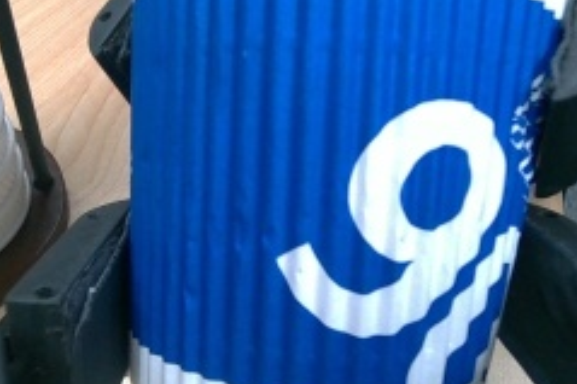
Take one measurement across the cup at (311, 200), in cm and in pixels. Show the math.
Actual size: about 5.3 cm
Edges: (132, 198), (525, 204)
Size in the image = sqrt((525 - 132)^2 + (204 - 198)^2) = 393 px
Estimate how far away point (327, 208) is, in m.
0.060
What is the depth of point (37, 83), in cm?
28.7
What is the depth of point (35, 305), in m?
0.063
